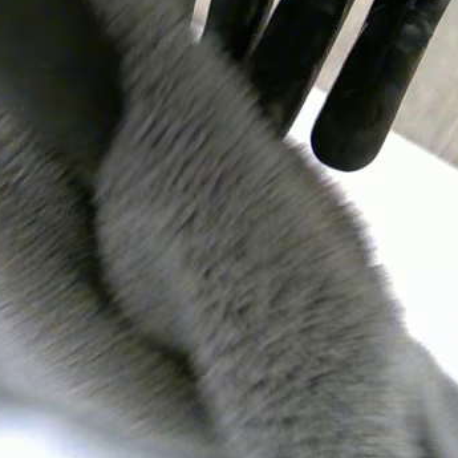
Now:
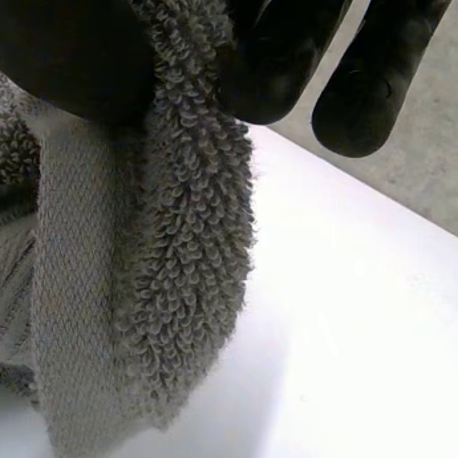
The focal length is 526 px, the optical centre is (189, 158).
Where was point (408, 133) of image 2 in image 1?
out of view
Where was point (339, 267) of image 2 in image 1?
out of view
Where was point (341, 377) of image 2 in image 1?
out of view
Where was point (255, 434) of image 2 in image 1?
out of view
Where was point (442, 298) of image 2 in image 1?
out of view
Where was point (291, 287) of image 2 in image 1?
out of view
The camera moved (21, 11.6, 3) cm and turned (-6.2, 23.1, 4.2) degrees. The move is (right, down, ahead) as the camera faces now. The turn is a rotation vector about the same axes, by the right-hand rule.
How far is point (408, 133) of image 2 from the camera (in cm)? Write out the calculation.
Same point in image 1: out of view, so can't triangulate
Depth by eye ≈ 59.8 cm
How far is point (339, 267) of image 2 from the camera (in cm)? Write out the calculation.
Same point in image 1: out of view, so can't triangulate
Depth by eye ≈ 45.5 cm
